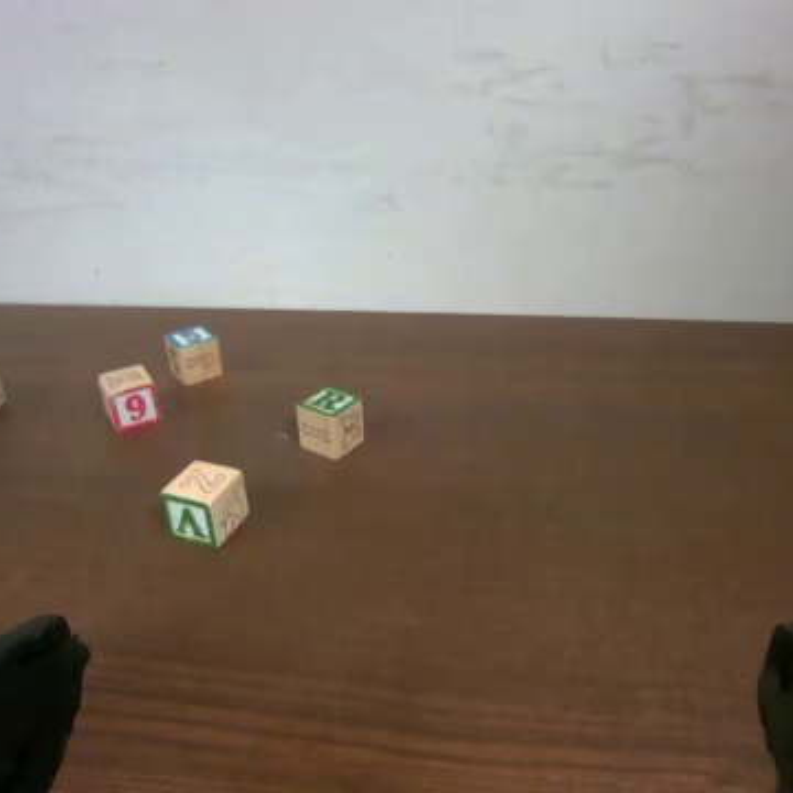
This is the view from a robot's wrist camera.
How far from the camera would you say the pale tan block at (205, 494) is? I need it in cm. Just the number.
Answer:
35.7
how much do we shift the wrist sideways to center the fingers on the pale tan block at (205, 494)
I need it in cm.
Answer:
10.7 left
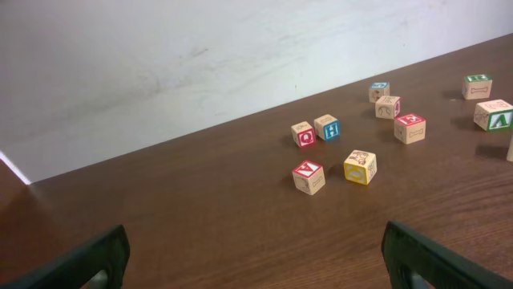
How far from the camera would you say the pale tan block at (309, 172) is? I need it in cm. Just the number.
Answer:
34.1
how much do we shift the wrist sideways to center the fingers on the pale tan block at (309, 172)
I need it in cm.
Answer:
6.8 right
